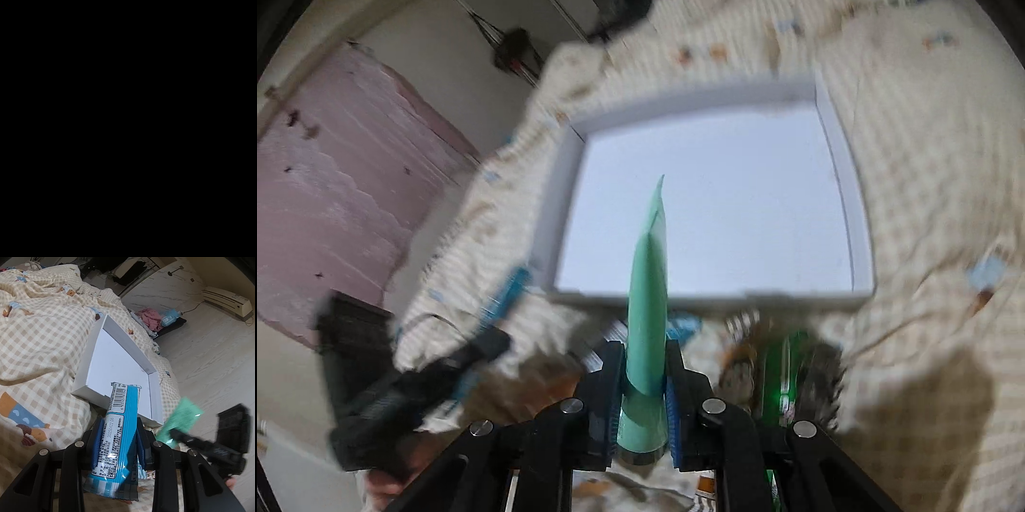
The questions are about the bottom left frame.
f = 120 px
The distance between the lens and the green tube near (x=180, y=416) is 20.9 cm.
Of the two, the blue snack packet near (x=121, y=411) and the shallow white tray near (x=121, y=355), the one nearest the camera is the blue snack packet.
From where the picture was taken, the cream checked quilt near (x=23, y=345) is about 10.8 cm away.
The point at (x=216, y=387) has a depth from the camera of 70.2 cm.
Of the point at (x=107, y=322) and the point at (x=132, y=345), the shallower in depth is the point at (x=107, y=322).
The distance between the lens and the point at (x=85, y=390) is 15.0 cm.
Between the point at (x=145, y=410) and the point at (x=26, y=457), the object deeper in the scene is the point at (x=145, y=410).
